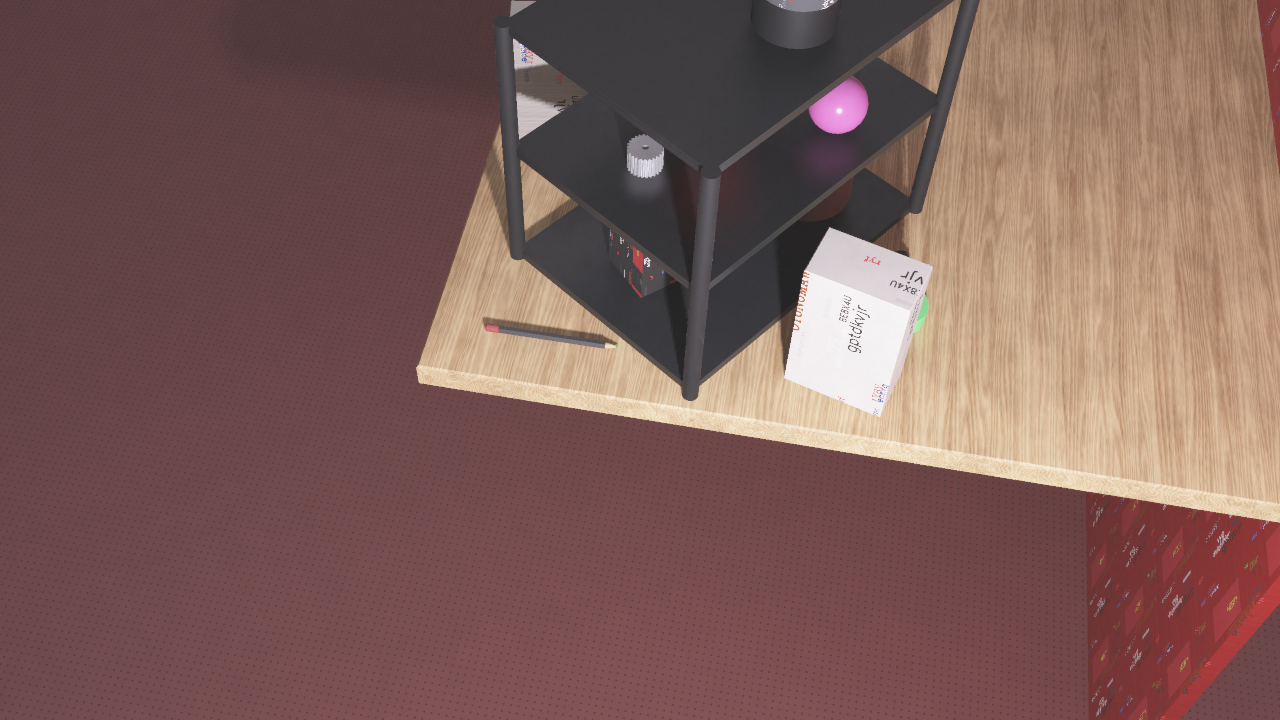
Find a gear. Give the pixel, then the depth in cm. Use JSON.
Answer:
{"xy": [644, 156], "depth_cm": 128.9}

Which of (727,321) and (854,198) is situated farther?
(854,198)

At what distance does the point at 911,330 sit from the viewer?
1.293 m

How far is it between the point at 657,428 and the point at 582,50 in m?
1.119

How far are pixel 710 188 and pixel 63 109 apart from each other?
1.929 m

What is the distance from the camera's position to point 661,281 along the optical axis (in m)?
1.407

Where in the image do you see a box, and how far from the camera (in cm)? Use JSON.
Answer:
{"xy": [855, 320], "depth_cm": 125.3}

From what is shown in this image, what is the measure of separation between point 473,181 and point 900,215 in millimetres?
1223

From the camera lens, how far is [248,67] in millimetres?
2713

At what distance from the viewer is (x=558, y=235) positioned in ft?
4.776

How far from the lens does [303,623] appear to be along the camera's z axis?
202.4 cm

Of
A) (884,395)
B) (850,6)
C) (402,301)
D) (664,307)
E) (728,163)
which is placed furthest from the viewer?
(402,301)

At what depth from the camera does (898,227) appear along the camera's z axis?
4.881 ft

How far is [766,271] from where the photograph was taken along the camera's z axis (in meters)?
1.434

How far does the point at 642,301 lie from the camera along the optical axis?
1.406 meters

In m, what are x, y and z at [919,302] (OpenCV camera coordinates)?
(0.250, -0.051, 1.257)

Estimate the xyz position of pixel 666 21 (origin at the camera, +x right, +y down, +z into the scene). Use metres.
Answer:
(0.023, -0.292, 1.212)

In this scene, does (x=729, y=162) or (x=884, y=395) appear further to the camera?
(x=884, y=395)

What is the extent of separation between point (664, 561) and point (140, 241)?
3.593 feet
